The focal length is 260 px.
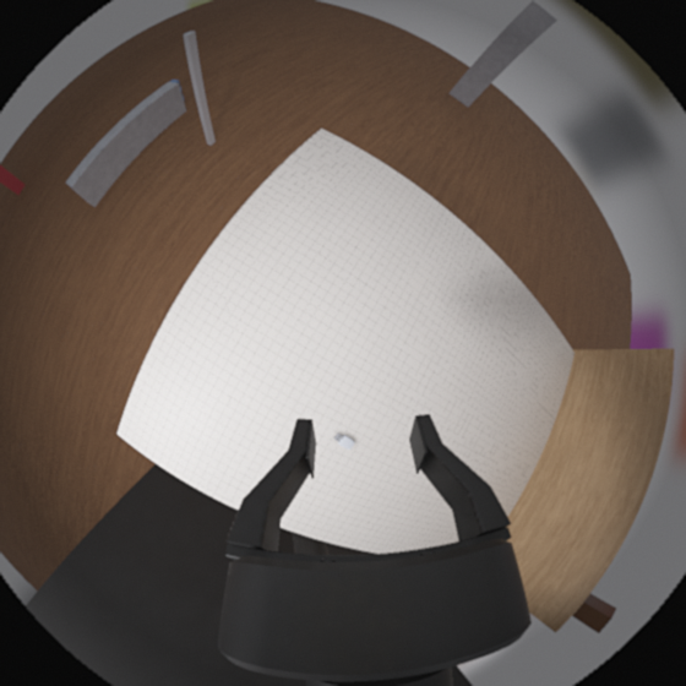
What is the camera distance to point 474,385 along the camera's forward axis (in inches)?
18.82

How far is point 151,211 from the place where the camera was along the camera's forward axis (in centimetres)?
97.1

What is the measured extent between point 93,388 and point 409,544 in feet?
5.045

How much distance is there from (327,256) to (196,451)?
394mm

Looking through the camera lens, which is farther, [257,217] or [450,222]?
[450,222]

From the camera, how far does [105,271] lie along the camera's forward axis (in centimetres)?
90.7

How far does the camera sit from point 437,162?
1.395 metres

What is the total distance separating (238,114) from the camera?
3.528 ft

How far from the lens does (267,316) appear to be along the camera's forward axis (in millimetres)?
386

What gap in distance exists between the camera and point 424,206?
0.462 meters

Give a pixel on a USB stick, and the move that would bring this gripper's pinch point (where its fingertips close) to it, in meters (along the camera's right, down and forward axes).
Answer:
(344,441), offset (-0.009, 0.112, 0.261)

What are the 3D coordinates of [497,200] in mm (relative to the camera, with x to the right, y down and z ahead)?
(1202, -1107, 1523)

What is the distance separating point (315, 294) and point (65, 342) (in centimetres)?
156.3

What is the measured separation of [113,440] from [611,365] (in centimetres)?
208.0

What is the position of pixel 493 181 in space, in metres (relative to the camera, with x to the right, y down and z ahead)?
(1.204, -1.292, 1.528)

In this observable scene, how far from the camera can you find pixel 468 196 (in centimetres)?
144.1

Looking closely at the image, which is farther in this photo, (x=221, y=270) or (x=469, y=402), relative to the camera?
(x=469, y=402)

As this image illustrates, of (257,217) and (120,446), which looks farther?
(120,446)
